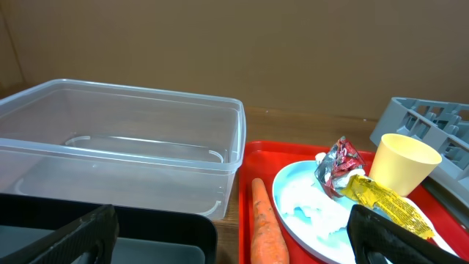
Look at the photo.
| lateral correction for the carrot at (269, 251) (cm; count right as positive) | 3.4 |
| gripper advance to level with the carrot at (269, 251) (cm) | 8.3 |
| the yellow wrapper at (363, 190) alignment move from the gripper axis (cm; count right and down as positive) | [17.6, 14.0] |
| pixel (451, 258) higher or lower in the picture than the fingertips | lower |
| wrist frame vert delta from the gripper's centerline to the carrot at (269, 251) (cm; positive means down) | 13.0 |
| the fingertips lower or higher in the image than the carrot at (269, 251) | higher |
